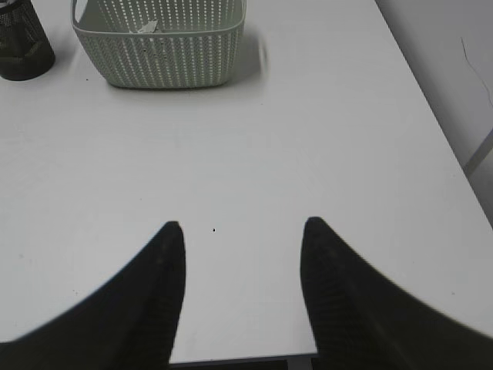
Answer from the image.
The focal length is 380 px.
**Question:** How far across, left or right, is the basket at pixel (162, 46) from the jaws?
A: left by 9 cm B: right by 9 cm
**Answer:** A

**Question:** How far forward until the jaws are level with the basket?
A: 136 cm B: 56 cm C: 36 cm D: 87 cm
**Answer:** C

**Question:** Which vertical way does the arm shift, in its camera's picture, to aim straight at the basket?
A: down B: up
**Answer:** B

